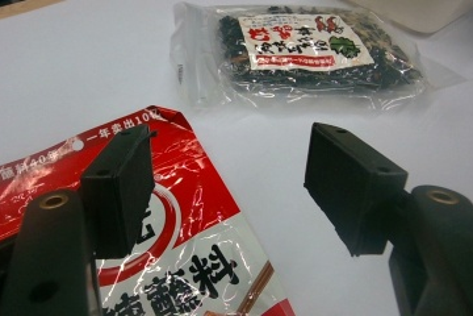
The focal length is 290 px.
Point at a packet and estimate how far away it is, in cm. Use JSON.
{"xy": [254, 53], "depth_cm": 28.0}
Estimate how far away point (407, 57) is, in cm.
29.2
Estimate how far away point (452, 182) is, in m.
0.23
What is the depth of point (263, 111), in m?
0.26
